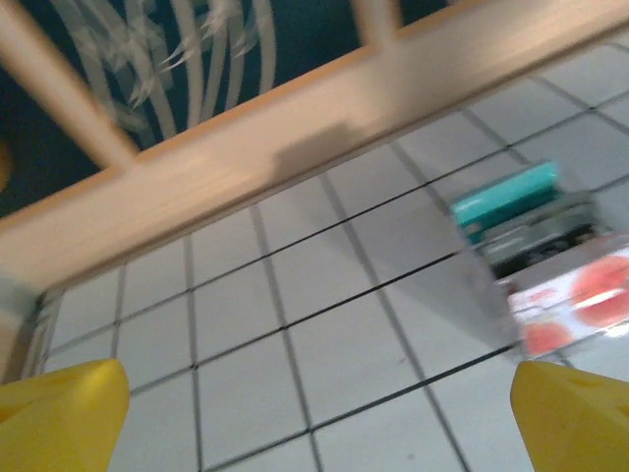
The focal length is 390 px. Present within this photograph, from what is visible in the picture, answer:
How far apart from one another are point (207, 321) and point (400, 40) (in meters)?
0.395

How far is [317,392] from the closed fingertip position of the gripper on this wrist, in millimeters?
256

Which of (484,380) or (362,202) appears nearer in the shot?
(484,380)

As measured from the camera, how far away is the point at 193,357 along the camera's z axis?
0.396 metres

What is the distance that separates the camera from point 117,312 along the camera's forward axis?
1.561 ft

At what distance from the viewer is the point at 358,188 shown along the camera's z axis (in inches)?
18.58

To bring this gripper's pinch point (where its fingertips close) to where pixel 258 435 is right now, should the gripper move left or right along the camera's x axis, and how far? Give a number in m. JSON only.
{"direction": "left", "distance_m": 0.046}

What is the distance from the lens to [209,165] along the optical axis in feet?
1.669

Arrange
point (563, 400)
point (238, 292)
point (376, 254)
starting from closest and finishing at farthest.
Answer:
point (563, 400) < point (376, 254) < point (238, 292)

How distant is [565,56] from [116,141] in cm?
57.6

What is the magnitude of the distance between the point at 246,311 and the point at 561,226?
0.297m

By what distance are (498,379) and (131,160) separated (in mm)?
457

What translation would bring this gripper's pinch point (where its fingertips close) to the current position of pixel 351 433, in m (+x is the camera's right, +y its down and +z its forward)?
(0.029, 0.118, 0.207)

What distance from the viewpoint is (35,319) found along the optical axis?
0.549 meters

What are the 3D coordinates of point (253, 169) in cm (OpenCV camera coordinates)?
(-8.1, -9.3, 52.7)

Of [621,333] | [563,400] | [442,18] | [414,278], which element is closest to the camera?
[563,400]

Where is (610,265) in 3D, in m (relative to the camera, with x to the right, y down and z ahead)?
(0.203, 0.018, 0.262)

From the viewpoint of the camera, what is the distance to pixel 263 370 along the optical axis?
361 millimetres

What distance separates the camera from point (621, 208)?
0.342 meters

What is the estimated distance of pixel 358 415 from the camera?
1.008ft

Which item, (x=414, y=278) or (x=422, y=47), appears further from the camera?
(x=422, y=47)

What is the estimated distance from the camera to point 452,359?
1.019ft

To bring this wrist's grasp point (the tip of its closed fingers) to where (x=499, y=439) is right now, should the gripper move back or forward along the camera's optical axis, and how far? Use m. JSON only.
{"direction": "forward", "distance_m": 0.173}

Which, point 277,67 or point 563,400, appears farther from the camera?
point 277,67

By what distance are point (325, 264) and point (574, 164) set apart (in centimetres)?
27.2

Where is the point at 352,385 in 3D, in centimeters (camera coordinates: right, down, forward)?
(3.3, 12.4, 32.4)

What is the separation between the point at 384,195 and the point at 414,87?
0.166 meters
